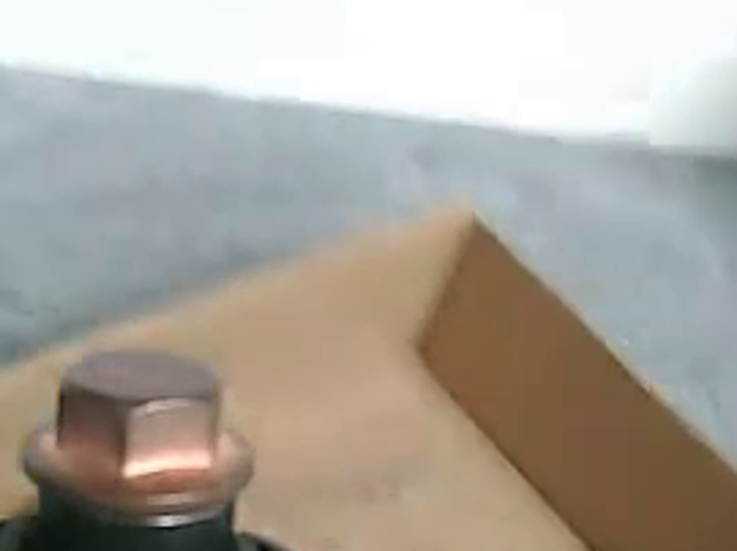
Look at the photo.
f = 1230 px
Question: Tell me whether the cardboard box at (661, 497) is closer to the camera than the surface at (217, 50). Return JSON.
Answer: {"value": true}

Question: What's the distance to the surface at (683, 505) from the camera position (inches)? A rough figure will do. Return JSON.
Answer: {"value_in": 11}

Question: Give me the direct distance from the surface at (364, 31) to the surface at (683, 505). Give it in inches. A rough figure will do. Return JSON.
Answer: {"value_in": 7}

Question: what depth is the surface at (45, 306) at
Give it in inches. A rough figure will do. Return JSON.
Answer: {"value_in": 12}

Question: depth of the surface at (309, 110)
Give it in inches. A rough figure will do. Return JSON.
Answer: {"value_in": 15}

